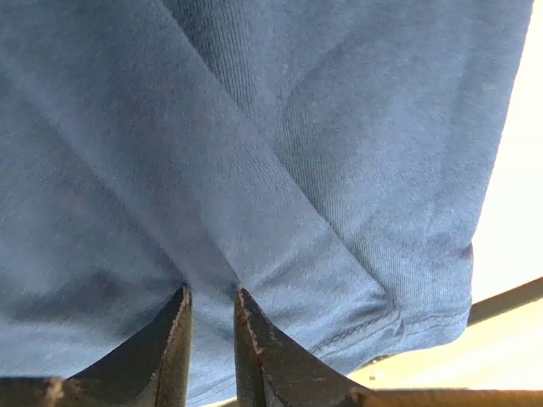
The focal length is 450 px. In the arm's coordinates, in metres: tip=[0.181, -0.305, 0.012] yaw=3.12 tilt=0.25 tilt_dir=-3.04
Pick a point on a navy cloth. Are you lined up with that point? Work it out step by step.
Navy cloth: pixel (58, 148)
Going straight down, the gripper lands at: (212, 296)
Gap right in the image ~ -0.034 m
Gap up in the image ~ 0.063 m
Image right, in the arm's axes = (cos(yaw), sin(yaw)) = (cos(3.12), sin(3.12)) = (-1.000, 0.022)
Image up, in the arm's axes = (-sin(yaw), cos(yaw)) = (-0.022, -1.000)
Move = gap right * image right + gap up * image up = -0.034 * (-1.000, 0.022) + 0.063 * (-0.022, -1.000) = (0.033, -0.064) m
Goal = tip + move = (0.181, -0.305) + (0.033, -0.064) = (0.214, -0.369) m
Distance to move = sqrt(0.033**2 + (-0.064)**2) = 0.072 m
Lined up (within 0.02 m)? 0.072 >= 0.02, so no
